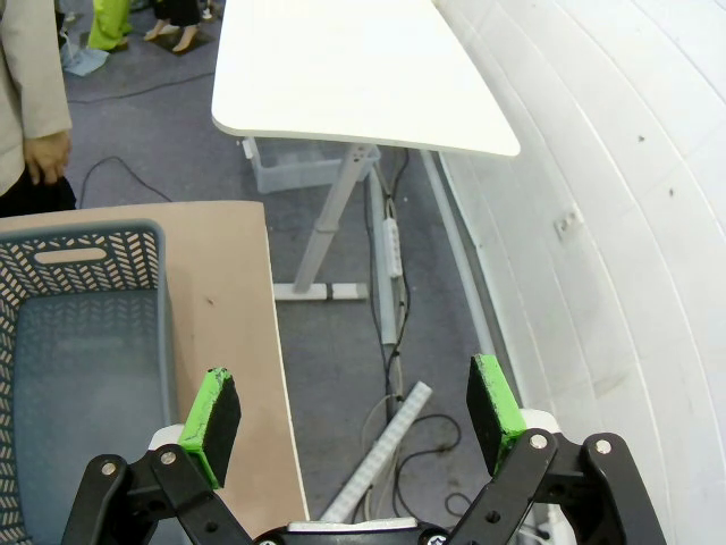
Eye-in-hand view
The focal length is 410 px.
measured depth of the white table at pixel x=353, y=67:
73.9 cm.
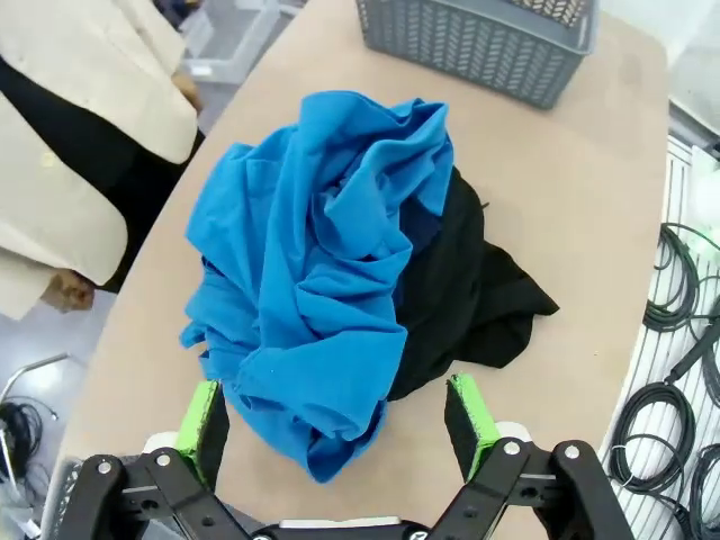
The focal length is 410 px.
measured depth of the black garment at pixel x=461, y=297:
35.6 cm.
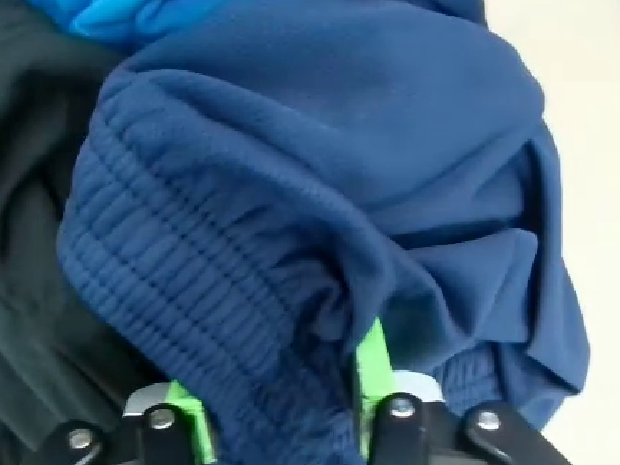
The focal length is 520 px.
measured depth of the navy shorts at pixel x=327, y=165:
12.0 cm.
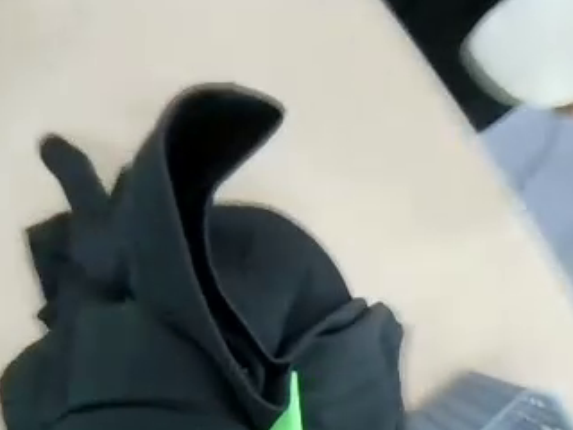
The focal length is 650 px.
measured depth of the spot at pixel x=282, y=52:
57.3 cm.
